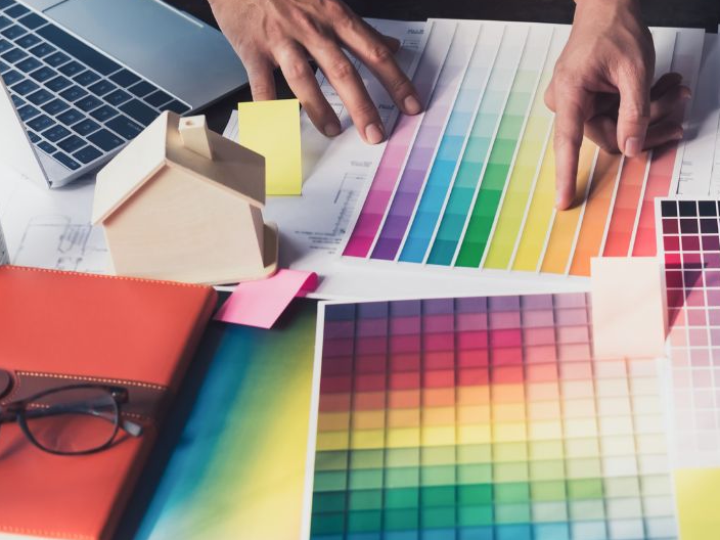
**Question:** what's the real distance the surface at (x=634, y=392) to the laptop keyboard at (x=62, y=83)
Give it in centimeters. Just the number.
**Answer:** 49.4

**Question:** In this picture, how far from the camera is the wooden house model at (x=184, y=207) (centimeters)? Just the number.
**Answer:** 102.4

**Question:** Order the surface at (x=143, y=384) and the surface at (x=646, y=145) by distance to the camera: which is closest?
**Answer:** surface at (x=143, y=384)

